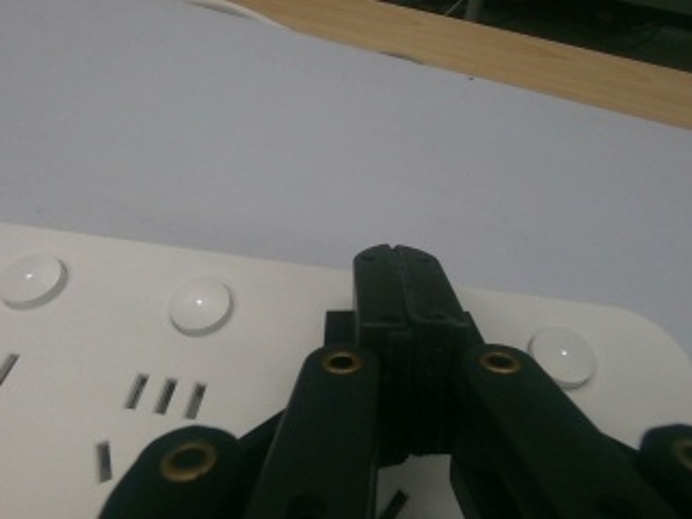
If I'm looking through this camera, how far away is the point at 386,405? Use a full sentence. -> The point at 386,405 appears at a camera distance of 77 mm.
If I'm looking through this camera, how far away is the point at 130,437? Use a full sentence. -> The point at 130,437 appears at a camera distance of 92 mm.
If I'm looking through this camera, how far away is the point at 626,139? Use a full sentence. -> The point at 626,139 appears at a camera distance of 210 mm.
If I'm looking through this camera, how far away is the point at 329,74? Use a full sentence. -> The point at 329,74 appears at a camera distance of 230 mm.
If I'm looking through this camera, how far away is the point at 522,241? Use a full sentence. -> The point at 522,241 appears at a camera distance of 169 mm.
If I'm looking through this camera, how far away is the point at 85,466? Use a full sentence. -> The point at 85,466 appears at a camera distance of 89 mm.
